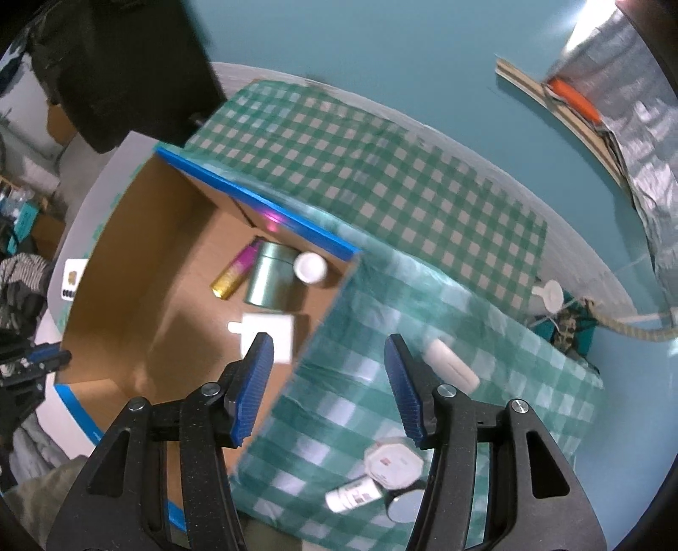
Which is the far one, the spot at pixel 243,150 or the spot at pixel 173,254? -> the spot at pixel 243,150
what is distance of the spot at pixel 289,321 to the camera
I need it in centimeters. -> about 24.1 cm
From the camera's point of view, is the spot at pixel 223,219 more than 14 cm away? Yes or no? -> yes
Between the spot at pixel 393,215 and the spot at pixel 492,338, which is at greater depth? -> the spot at pixel 393,215
What's the z-distance of the spot at pixel 219,73 from the camera? I need it in centimeters. -> about 80.6 cm
I'd like to know the distance between the spot at pixel 243,150 and the spot at pixel 173,254. I need it in centimeters. -> about 55.5 cm
